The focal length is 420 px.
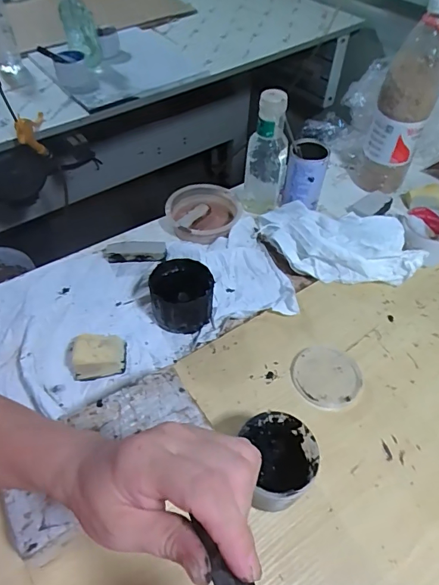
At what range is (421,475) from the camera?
1.562ft

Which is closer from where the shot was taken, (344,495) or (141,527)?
(141,527)

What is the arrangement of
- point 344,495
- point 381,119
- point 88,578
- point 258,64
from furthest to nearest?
point 258,64 > point 381,119 > point 344,495 > point 88,578

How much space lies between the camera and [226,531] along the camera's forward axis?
0.190 meters

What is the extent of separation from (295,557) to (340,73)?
1.478 m

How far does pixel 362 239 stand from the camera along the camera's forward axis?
25.36 inches

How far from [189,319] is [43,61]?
0.778m

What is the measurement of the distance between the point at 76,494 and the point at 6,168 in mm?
990

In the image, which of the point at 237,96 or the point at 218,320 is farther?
the point at 237,96

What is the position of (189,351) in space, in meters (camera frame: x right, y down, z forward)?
(-0.042, 0.081, 0.578)

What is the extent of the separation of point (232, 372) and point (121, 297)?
0.208 meters

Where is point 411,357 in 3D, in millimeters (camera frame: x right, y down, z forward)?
(252, 86, 569)

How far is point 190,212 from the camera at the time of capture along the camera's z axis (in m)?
0.741

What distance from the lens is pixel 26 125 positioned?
823 mm

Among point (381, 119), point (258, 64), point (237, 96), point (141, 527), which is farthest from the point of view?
point (237, 96)

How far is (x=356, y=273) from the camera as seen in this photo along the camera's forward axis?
634mm

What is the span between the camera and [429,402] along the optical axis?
528 millimetres

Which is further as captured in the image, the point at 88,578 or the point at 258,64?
the point at 258,64

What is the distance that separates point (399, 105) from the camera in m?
0.680

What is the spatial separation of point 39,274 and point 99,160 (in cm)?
92.1

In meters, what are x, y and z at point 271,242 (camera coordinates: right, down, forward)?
(0.083, -0.081, 0.686)

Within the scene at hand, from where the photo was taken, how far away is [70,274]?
657 mm

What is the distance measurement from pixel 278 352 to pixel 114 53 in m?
0.958
